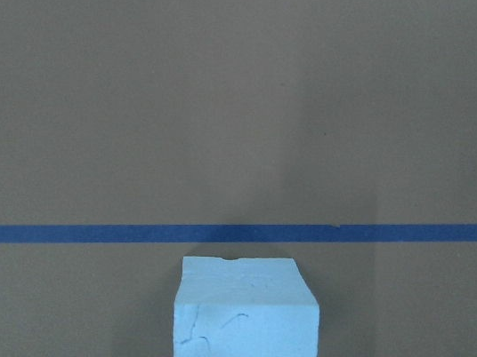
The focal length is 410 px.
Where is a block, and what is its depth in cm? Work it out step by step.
Pixel: (246, 307)
Edges: (174, 306), (318, 306)
Size in pixels = 318 - 174 = 144 px
Real size ~ 5.9 cm
Distance from the camera = focal length * real size / size in pixels = 410 * 5.9 / 144 = 16.8 cm
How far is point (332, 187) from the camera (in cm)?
22.6
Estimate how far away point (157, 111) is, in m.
0.221
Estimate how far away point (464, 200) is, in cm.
22.8
